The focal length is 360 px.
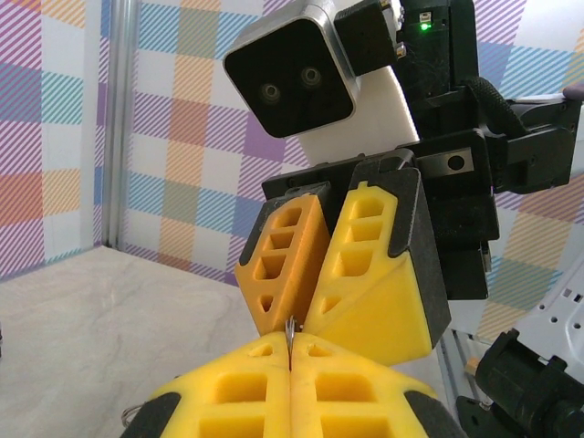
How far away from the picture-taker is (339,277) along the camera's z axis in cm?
10.2

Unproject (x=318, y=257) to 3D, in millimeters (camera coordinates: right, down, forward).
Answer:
(11, 13, 129)

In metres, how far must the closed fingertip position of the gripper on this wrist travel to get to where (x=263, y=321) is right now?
0.015

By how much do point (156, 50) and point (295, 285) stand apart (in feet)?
2.574

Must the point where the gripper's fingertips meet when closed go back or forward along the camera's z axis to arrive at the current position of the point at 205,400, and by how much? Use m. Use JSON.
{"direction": "back", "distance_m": 0.030}

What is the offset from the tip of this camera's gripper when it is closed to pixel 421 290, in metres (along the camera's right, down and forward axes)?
(0.036, -0.016, 0.005)

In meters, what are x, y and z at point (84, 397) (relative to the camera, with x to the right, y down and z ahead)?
(-0.223, 0.195, 0.391)

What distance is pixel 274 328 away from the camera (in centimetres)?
10.1

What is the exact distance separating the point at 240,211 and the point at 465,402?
52.1 centimetres

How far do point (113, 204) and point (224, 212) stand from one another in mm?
266

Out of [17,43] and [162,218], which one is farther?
[162,218]

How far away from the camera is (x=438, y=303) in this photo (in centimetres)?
11.1

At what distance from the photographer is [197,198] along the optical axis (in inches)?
31.11

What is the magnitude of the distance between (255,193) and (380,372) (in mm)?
694

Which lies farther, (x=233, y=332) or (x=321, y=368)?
(x=233, y=332)

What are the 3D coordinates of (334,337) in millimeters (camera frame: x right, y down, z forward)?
(12, 30, 92)

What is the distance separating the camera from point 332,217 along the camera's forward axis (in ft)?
0.481

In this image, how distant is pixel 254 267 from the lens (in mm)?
124

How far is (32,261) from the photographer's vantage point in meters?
0.671

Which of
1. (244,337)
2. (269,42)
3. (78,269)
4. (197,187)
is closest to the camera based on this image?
(269,42)

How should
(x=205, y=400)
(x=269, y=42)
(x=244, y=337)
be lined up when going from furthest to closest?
(x=244, y=337) → (x=269, y=42) → (x=205, y=400)

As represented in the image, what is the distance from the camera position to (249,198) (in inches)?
29.84

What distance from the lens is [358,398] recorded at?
0.072 meters

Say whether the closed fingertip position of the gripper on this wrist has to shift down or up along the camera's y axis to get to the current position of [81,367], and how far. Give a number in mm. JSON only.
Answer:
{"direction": "down", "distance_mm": 144}

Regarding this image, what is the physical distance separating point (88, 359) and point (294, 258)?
44.7 centimetres

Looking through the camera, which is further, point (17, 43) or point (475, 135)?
point (17, 43)

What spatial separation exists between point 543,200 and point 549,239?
71 mm
